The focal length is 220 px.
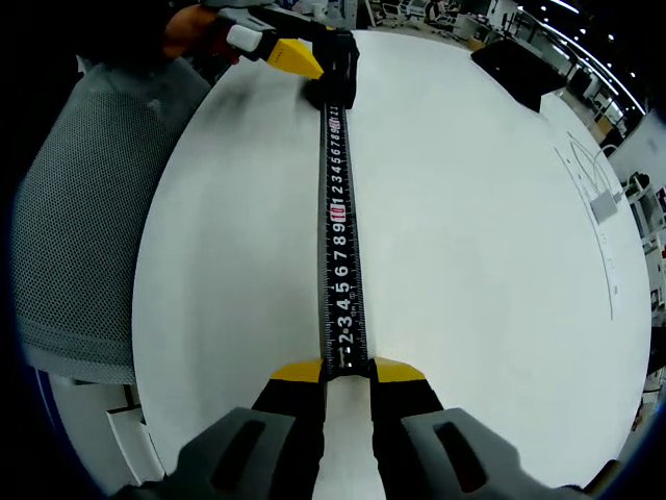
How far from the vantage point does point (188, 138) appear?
197mm

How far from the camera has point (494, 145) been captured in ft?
0.633

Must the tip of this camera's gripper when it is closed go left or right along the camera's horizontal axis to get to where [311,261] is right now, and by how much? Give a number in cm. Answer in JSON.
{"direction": "left", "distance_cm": 2.4}

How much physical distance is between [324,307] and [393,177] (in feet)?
0.386

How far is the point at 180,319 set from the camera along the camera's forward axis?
0.132m

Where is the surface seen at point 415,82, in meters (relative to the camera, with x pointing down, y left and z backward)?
(-0.248, -0.106, -0.231)

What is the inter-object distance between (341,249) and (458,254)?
88mm

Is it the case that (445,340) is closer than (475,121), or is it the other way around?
(445,340)

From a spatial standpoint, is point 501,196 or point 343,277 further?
point 501,196

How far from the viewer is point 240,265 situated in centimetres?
14.6

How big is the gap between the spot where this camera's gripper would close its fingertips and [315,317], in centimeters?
3.3

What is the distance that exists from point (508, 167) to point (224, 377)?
0.333 m

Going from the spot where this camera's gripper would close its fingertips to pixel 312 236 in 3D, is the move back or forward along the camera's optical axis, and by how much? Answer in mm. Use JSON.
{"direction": "forward", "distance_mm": 27}

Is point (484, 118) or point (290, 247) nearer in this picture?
point (290, 247)

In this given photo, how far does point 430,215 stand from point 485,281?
0.068 m

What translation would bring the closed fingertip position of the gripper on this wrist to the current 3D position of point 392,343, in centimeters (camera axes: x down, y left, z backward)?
(-0.7, -2.8, -0.5)

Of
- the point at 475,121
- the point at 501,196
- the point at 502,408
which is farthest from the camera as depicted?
the point at 475,121

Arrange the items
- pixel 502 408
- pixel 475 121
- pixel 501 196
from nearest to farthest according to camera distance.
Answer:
pixel 502 408 < pixel 501 196 < pixel 475 121

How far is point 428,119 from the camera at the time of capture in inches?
7.84

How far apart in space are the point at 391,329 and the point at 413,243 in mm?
62

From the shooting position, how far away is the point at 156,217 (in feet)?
0.530

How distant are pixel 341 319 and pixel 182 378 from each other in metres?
0.136

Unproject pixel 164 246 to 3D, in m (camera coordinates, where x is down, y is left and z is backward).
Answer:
(-0.009, 0.158, -0.151)

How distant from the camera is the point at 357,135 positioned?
0.186m

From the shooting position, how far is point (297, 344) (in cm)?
13.0

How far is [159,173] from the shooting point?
18.1 cm

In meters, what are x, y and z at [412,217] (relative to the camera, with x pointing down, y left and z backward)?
(-0.029, -0.053, -0.158)
